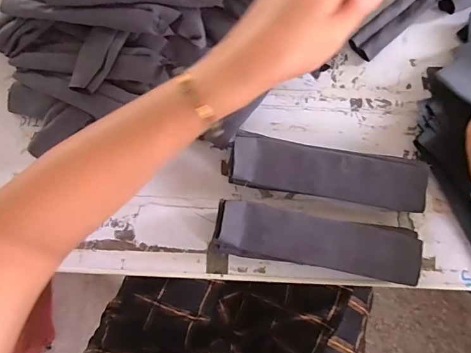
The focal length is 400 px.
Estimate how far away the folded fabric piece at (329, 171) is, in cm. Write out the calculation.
Opposite edges: (230, 156), (426, 190)
True span ≈ 20.0 cm
Span in pixels = √((426 − 230)² + (190 − 156)²) = 199 px
Depth = focal length × true span ÷ span in pixels = 400 × 20.0 ÷ 199 = 40.2 cm
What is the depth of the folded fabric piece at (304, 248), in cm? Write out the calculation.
Opposite edges: (216, 224), (421, 260)
True span ≈ 20.2 cm
Span in pixels = √((421 − 216)² + (260 − 224)²) = 208 px
Depth = focal length × true span ÷ span in pixels = 400 × 20.2 ÷ 208 = 38.8 cm
